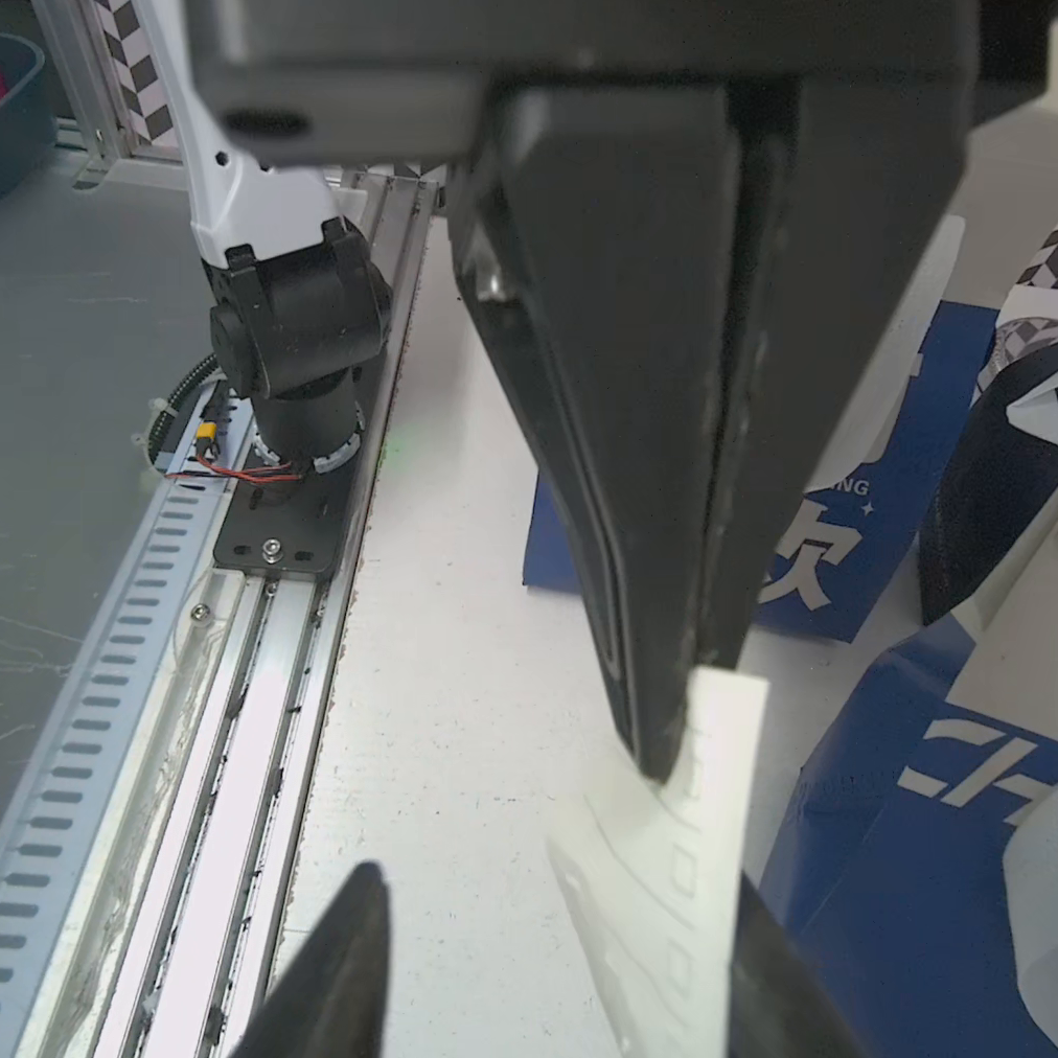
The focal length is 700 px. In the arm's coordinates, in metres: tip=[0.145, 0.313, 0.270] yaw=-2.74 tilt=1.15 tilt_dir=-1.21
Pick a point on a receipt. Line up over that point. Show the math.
Receipt: pixel (673, 907)
Spot straight below the gripper: (424, 1017)
Gap right in the image ≈ 0.017 m
Gap up in the image ≈ -0.005 m, ignoring height (the point only appears above the landing spot because of the viewpoint)
Image right, in the arm's axes = (cos(yaw), sin(yaw)) = (cos(-2.74), sin(-2.74)) = (-0.920, -0.391)
Image up, in the arm's axes = (-sin(yaw), cos(yaw)) = (0.391, -0.920)
Move = gap right × image right + gap up × image up = 0.017 × (-0.920, -0.391) + (-0.005) × (0.391, -0.920) = (-0.018, -0.002) m
New position = tip + move = (0.145, 0.313) + (-0.018, -0.002) = (0.127, 0.311) m
Length of the move = √((-0.018)² + (-0.002)²) = 0.018 m
Lined up before the move (within 0.02 m)? 0.018 < 0.02, so yes
